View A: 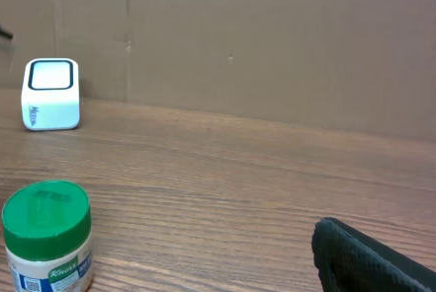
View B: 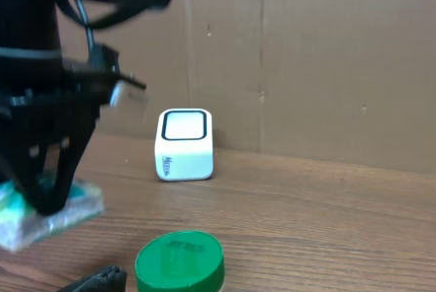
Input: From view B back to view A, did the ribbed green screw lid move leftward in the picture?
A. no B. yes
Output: B
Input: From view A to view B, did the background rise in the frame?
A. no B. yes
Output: A
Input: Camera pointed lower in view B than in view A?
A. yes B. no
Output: B
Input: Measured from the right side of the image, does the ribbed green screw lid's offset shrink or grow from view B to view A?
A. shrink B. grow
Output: B
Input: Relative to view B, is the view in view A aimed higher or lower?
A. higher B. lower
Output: B
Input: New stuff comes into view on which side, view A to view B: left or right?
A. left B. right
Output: A
